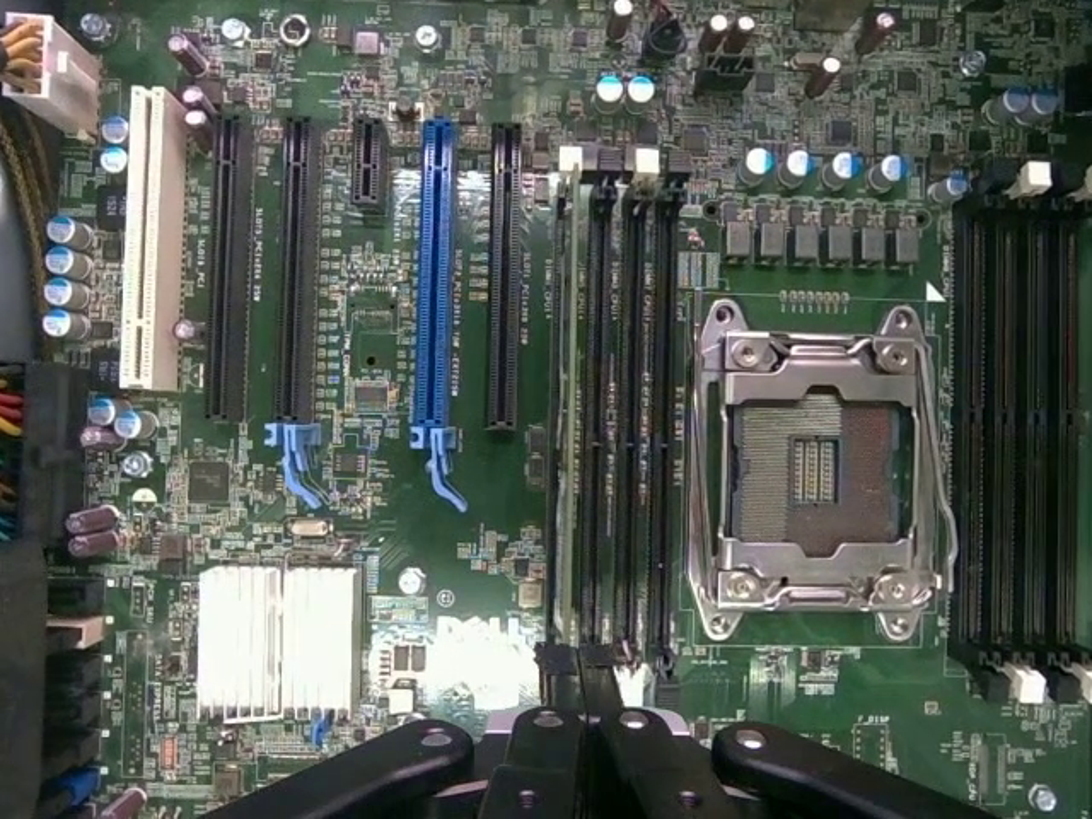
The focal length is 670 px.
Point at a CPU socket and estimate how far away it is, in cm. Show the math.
Position in the image: (816, 502)
Endpoints: (820, 609), (823, 334)
Apparent span = √((823 - 820)² + (609 - 334)²) = 275 px
True span ≈ 8.4 cm
Distance = focal length × true span / apparent span = 670 × 8.4 / 275 = 20.5 cm
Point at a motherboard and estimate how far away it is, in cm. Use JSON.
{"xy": [642, 328], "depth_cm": 20.6}
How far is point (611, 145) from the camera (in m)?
0.208
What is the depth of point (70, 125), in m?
0.196
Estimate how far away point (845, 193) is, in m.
0.210
